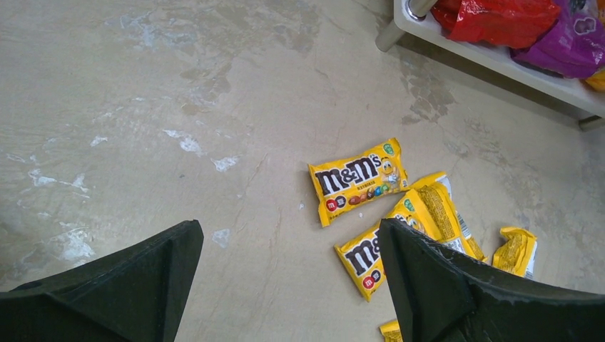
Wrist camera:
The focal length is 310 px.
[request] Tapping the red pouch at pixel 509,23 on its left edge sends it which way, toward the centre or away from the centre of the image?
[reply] Away from the centre.
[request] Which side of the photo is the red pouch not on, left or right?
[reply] Left.
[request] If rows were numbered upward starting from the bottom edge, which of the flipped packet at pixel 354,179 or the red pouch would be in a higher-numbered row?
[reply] The red pouch.
